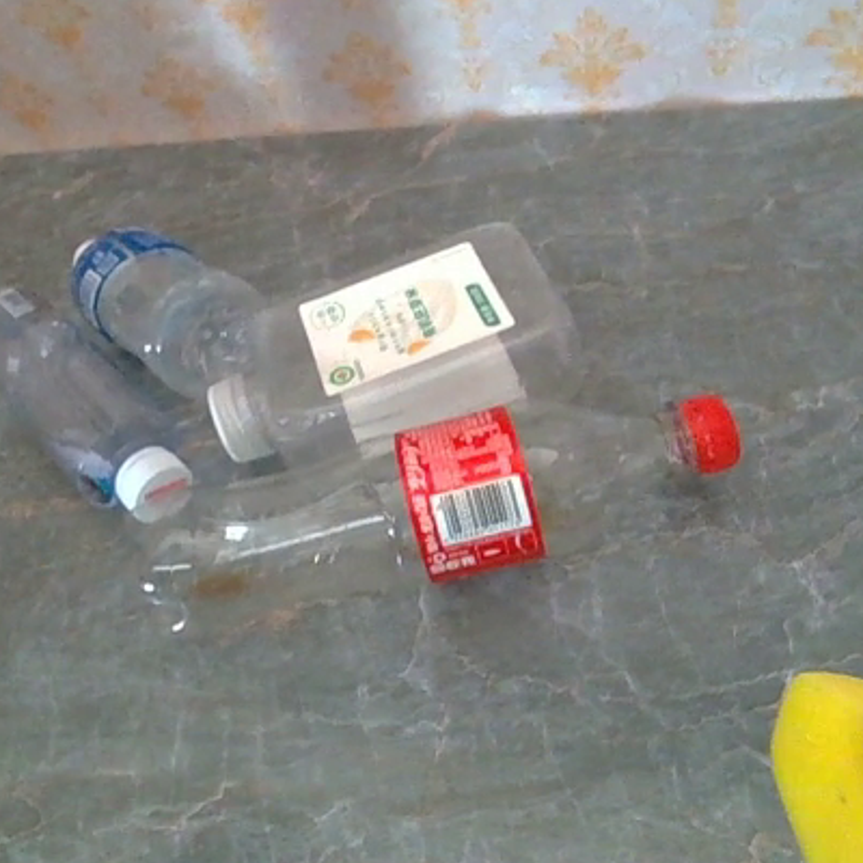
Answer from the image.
1. Exchanging the red cap at x=710, y=419 with the white-labelled bottle at x=100, y=430, does the white-labelled bottle at x=100, y=430 travel toward the image's left or right side?
right
2. If I put my fingers on the right side of the red cap at x=710, y=419, from the camera's view, are they between the red cap at x=710, y=419 and the white-labelled bottle at x=100, y=430?
no
3. In the camera's view, shifting the gripper which way, left or right, would widen the sideways gap to the blue-capped bottle at x=177, y=311?
right
